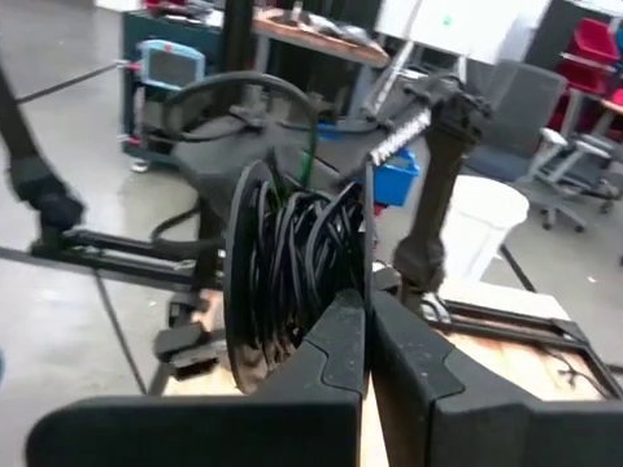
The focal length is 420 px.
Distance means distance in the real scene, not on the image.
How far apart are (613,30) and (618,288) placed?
3.10 meters

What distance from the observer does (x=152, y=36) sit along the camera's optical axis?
2.22 m

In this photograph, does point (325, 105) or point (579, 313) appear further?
point (325, 105)

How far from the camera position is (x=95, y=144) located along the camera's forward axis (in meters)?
2.81

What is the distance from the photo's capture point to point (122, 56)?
227.5 cm

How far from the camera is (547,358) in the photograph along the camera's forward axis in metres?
0.76

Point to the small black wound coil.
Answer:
[286, 280]

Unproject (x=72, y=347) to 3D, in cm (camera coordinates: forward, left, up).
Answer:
(147.6, 83.1, -39.5)

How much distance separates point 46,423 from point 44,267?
6.726ft

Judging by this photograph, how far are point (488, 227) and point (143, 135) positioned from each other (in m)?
2.04

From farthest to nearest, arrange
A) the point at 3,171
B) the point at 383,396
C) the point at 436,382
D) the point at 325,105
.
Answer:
the point at 325,105 > the point at 3,171 > the point at 383,396 > the point at 436,382

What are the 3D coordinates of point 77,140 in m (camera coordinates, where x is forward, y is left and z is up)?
(2.800, 1.536, 0.609)

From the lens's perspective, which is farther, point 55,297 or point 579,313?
point 579,313

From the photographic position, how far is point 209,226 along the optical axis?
0.65 metres

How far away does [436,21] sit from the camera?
4484mm

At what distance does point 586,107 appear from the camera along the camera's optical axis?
11.818ft

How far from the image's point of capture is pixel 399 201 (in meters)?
2.21

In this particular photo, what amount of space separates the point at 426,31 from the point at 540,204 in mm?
2283
